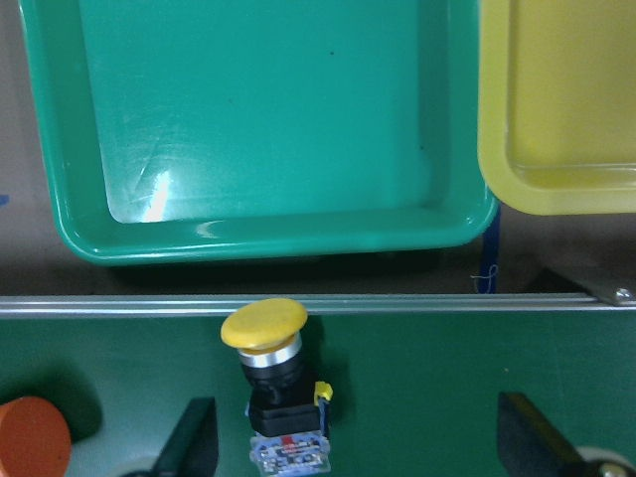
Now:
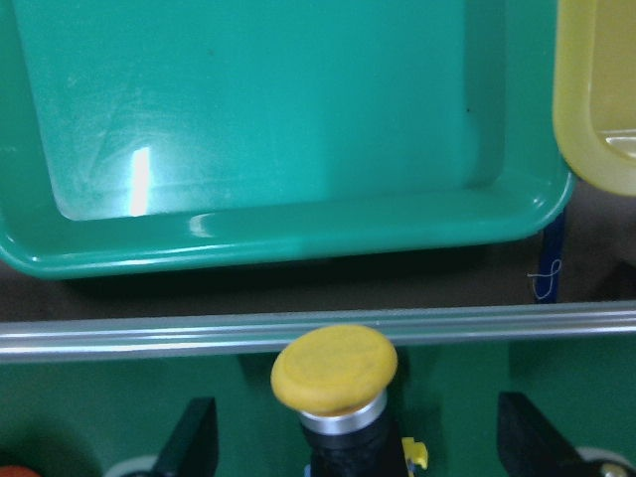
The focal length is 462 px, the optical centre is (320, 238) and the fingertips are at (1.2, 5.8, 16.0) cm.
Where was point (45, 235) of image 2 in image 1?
[100, 232]
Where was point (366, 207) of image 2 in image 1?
[343, 218]
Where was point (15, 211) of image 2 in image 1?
[80, 213]
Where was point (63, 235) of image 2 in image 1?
[113, 233]
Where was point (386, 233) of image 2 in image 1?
[355, 237]
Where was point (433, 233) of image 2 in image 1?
[391, 239]
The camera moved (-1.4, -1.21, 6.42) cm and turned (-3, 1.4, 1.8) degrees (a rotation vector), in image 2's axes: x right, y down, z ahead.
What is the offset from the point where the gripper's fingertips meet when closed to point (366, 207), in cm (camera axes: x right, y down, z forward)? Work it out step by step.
In image 1: (343, 218)
Lens distortion: small
Corrected for the turn = (343, 218) rotated by (3, -1.4, -1.8) degrees = (331, 193)
Parallax in x = 331 - 366 = -35 px
Pixels from centre = 331 - 320 = 11 px
Depth = (focal length * move right - pixels from centre * move ahead) / parallax = (462 * (-1.4) - 11 * 6.42) / (-35) = (-646.8 - 70.62) / (-35) = -717.42 / (-35) = 20.5 cm
Right of the camera = (x - centre x) * depth / focal length = (366 - 320) * 20.5 / 462 = 2.0 cm
Down from the camera = (y - centre y) * depth / focal length = (207 - 238) * 20.5 / 462 = -1.4 cm
Offset = (right, down, depth) - fingertips = (2.0, -1.4, 20.5) - (1.2, 5.8, 16.0) = (0.8, -7.2, 4.5) cm
Between the fingers? no
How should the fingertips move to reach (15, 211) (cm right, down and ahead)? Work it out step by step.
In image 1: (80, 213)
Lens distortion: small
Corrected for the turn = (80, 213) rotated by (3, -1.4, -1.8) degrees = (63, 196)
Parallax in x = 63 - 15 = 48 px
Pixels from centre = 63 - 320 = -257 px
Depth = (focal length * move right - pixels from centre * move ahead) / parallax = (462 * (-1.4) - (-257) * 6.42) / 48 = (-646.8 - (-1649.94)) / 48 = 1003.14 / 48 = 20.9 cm
Right of the camera = (x - centre x) * depth / focal length = (15 - 320) * 20.9 / 462 = -13.8 cm
Down from the camera = (y - centre y) * depth / focal length = (211 - 238) * 20.9 / 462 = -1.2 cm
Offset = (right, down, depth) - fingertips = (-13.8, -1.2, 20.9) - (1.2, 5.8, 16.0) = (-15.0, -7.0, 4.9) cm
Between the fingers? no
